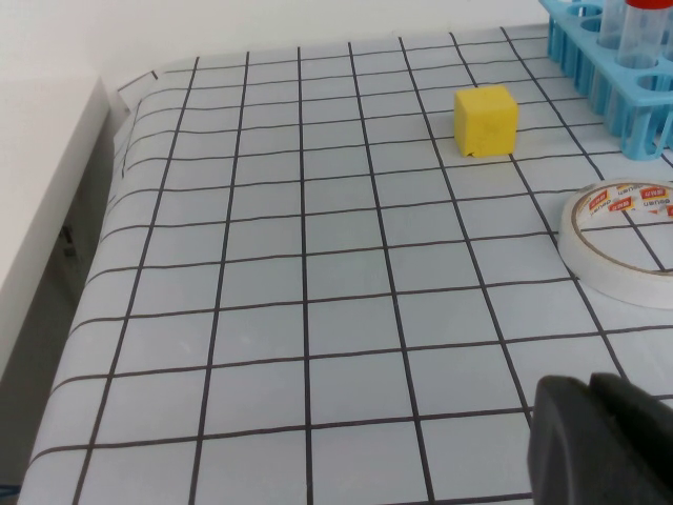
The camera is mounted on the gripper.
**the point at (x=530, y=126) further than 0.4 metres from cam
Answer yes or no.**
yes

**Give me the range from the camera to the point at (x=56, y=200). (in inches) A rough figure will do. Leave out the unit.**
19

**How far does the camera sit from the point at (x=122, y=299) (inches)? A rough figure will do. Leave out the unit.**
14

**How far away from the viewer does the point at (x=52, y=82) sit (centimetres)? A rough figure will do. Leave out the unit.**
63

